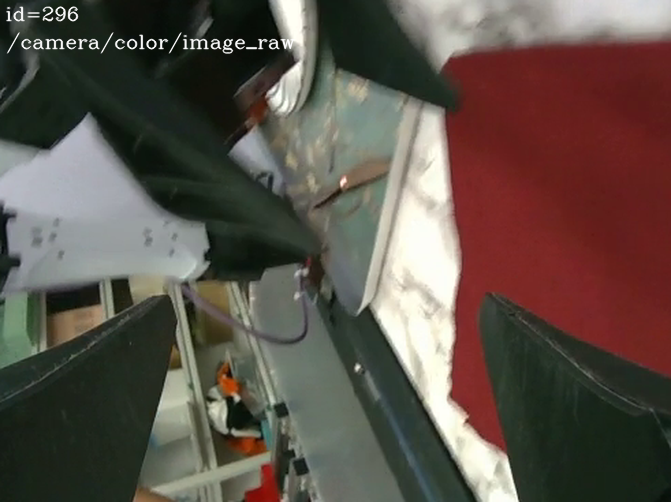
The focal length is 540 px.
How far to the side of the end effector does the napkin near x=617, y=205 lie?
I'd say 0.124 meters right.
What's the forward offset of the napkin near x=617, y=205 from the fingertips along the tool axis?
Still 0.078 meters.
